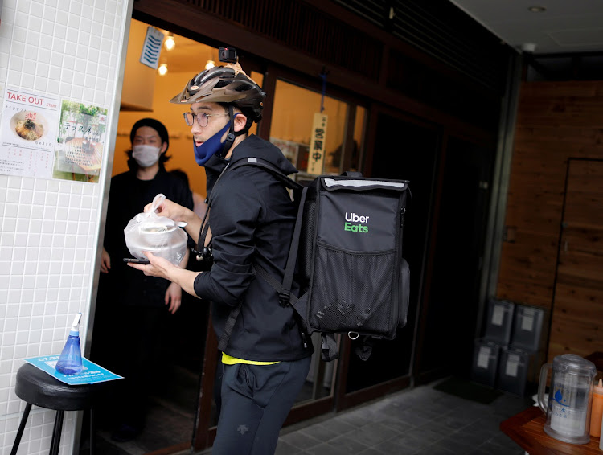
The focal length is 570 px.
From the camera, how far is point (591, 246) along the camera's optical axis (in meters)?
5.37

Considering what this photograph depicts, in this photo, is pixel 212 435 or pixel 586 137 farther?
pixel 586 137

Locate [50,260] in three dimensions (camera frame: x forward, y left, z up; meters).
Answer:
(2.28, 1.00, -0.13)

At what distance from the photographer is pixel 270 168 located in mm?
1851

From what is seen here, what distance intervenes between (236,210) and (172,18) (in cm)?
141

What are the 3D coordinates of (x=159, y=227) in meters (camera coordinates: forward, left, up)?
(1.95, 0.48, 0.00)

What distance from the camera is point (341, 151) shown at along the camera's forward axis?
158 inches

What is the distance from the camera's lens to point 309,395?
404 cm

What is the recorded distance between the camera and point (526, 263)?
5.71m

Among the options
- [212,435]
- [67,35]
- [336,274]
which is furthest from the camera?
[212,435]

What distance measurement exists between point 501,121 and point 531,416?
405cm

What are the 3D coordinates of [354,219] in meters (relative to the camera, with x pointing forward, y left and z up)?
(1.90, -0.17, 0.03)

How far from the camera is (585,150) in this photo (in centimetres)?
543

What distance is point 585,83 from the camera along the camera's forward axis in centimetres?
546

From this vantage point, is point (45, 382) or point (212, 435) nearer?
point (45, 382)

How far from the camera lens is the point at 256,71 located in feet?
10.8

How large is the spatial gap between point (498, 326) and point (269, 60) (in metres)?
3.64

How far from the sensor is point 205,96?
6.12ft

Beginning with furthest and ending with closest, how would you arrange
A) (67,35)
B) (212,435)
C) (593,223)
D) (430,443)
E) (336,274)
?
1. (593,223)
2. (430,443)
3. (212,435)
4. (67,35)
5. (336,274)

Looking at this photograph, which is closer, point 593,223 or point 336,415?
point 336,415

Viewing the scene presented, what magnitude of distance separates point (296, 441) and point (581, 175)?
12.2 ft

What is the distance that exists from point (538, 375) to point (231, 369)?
14.7 feet

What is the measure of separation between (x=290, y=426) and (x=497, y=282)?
2991 mm
